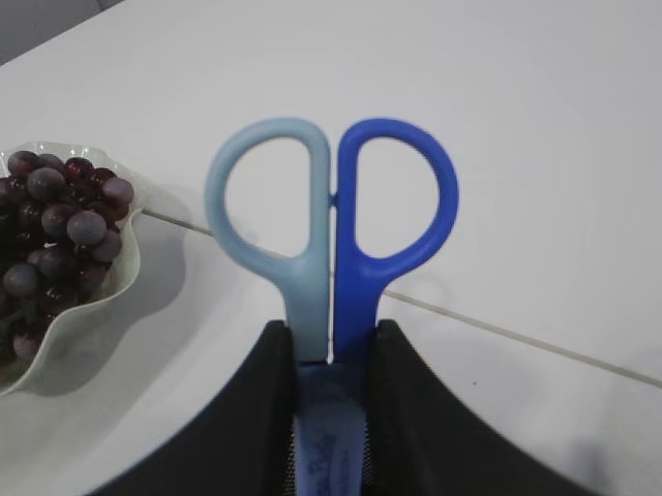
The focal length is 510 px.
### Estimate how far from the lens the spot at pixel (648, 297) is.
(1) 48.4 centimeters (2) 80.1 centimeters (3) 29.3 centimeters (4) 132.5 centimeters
3

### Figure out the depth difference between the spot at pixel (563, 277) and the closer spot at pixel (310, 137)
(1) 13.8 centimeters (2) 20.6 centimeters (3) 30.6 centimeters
2

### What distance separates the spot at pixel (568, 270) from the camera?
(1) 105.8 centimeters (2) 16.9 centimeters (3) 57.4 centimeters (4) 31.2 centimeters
4

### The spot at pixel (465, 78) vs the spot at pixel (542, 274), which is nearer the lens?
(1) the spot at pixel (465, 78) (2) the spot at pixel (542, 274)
2

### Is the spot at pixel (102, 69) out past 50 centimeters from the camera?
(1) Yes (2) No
1

